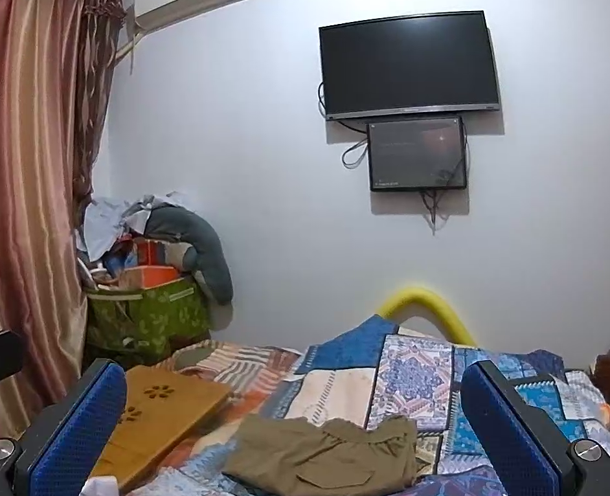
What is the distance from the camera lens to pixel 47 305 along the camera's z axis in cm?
154.0

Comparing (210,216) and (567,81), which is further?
(210,216)

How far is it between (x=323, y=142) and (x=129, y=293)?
3.587ft

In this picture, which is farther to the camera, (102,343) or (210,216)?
(210,216)

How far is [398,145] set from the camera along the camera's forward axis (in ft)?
5.162

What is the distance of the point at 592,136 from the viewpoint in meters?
1.342

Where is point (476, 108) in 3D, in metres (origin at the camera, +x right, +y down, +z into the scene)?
(0.700, -0.566, 1.448)

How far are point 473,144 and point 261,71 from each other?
3.444 ft

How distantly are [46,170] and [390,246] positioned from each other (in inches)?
66.13

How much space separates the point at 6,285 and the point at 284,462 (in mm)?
1518

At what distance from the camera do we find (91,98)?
1.962 metres

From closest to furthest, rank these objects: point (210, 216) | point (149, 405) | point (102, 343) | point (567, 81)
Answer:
1. point (149, 405)
2. point (567, 81)
3. point (102, 343)
4. point (210, 216)

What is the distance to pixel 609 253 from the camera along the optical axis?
137.7cm

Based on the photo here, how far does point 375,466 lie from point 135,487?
43.9 centimetres

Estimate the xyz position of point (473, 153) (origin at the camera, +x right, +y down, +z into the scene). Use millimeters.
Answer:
(707, -396, 1544)

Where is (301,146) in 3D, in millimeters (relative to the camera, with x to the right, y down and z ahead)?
(-15, -465, 1798)

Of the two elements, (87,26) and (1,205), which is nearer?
(1,205)

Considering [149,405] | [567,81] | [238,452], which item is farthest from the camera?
[567,81]

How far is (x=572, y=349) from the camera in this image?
148.0 cm

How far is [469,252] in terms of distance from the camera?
160.2 cm

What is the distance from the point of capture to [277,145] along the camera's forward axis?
1835mm

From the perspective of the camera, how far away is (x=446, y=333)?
1650mm

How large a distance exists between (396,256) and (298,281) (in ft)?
1.568
